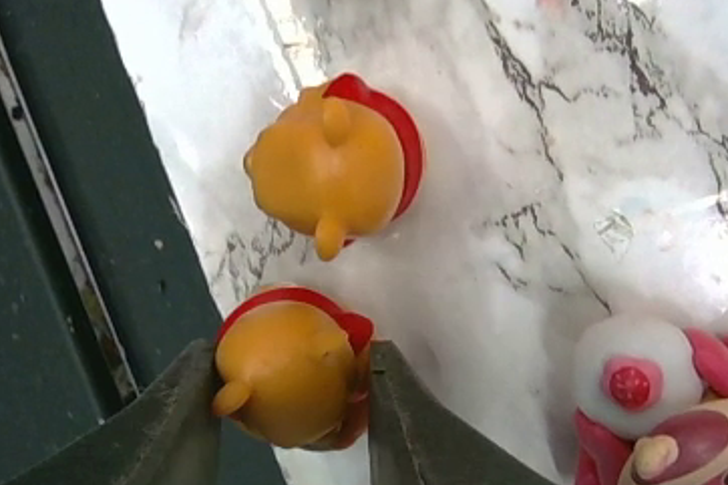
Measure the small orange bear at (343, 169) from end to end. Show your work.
True span ≈ 2.5 cm
Opposite edges: (285, 111), (392, 218)
Apparent span = √((392 − 285)² + (218 − 111)²) = 151 px
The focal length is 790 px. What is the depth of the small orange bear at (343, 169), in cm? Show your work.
Depth = focal length × true span ÷ apparent span = 790 × 2.5 ÷ 151 = 13.1 cm
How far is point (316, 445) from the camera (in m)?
0.151
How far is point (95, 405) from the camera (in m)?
0.194
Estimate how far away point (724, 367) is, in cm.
13.4
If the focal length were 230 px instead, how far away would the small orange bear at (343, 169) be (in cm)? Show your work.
Depth = focal length × true span ÷ apparent span = 230 × 2.5 ÷ 151 = 3.8 cm
